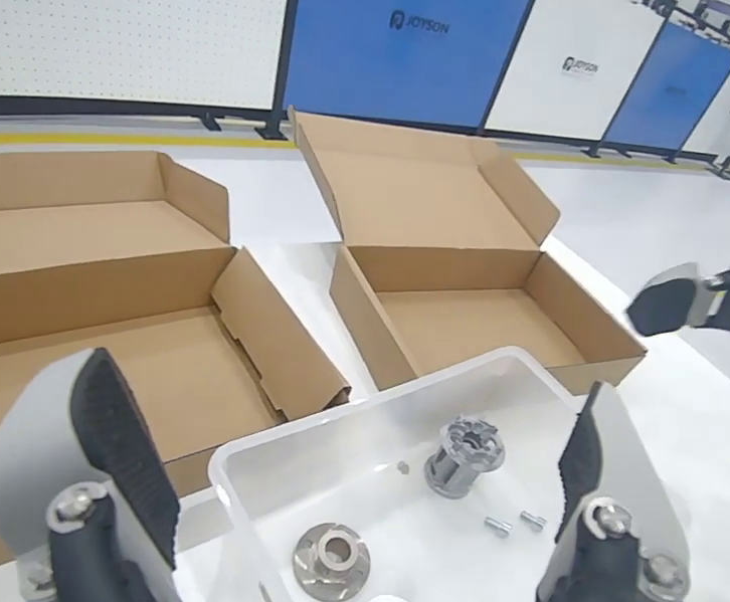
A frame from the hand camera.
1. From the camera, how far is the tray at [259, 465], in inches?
12 in.
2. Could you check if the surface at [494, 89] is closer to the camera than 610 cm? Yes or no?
Yes.
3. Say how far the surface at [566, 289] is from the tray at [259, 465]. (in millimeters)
486 mm.
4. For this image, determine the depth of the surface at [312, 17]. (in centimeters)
190 cm.
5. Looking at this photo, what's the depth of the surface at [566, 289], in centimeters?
64 cm.
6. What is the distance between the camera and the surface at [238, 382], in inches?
17 in.
